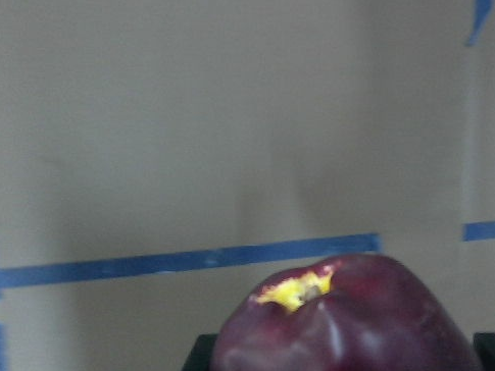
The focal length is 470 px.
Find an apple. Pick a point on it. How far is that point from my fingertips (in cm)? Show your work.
Where the fingertips would meet: pixel (345, 348), depth: about 16.0 cm
Apple: pixel (341, 339), depth: about 14.5 cm
Ahead = object depth - fingertip depth = 14.5 - 16.0 = -1.5 cm
Right of the fingertips: about -0.2 cm
Down from the fingertips: about -0.8 cm
Distance = sqrt(ahead^2 + right^2 + down^2) = sqrt((-1.5)^2 + (-0.2)^2 + (-0.8)^2) = 1.7 cm
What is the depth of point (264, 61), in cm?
22.7
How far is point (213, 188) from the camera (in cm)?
23.3
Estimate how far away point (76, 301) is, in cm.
23.2
